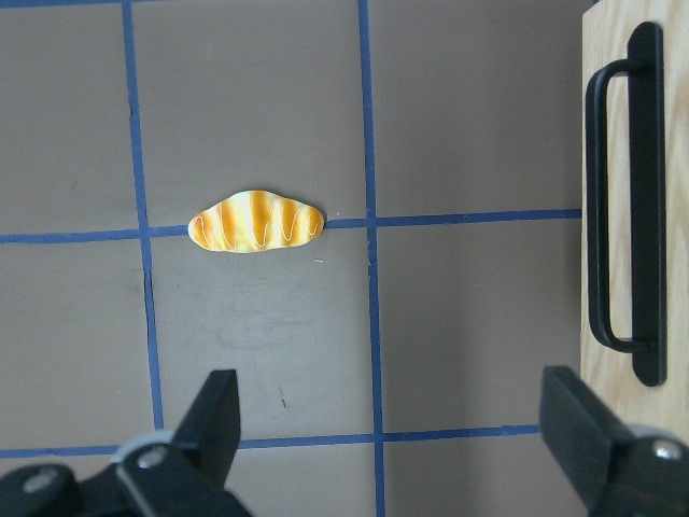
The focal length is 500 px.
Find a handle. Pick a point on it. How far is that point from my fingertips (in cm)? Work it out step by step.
Where the fingertips would meet: pixel (389, 379), depth ≈ 15.9 cm
Handle: pixel (642, 65), depth ≈ 30.7 cm
Ahead = object depth − fingertip depth = 30.7 − 15.9 = 14.8 cm
Right of the fingertips ≈ 16.5 cm
Down from the fingertips ≈ -15.6 cm
Distance = √(ahead² + right² + down²) = √(14.8² + 16.5² + (-15.6)²) = 27.1 cm
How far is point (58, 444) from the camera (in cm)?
55.2
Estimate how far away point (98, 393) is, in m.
0.547
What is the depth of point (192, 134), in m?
0.519
